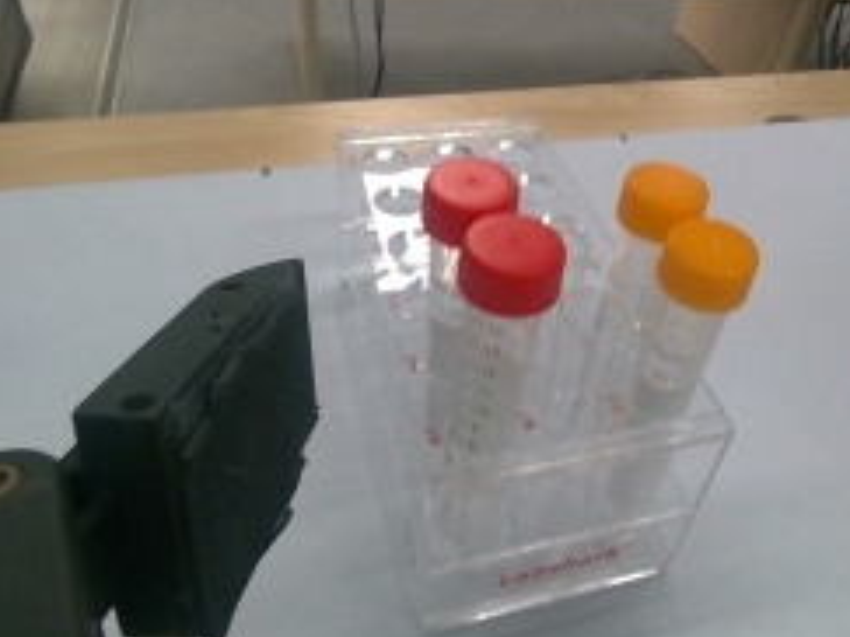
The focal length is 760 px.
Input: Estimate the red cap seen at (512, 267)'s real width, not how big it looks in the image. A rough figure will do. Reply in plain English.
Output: The real-world width of the red cap seen at (512, 267) is close to 2 centimetres.
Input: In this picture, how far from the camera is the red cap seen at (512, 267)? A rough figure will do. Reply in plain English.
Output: By my estimate, the red cap seen at (512, 267) is 14 centimetres from the camera.
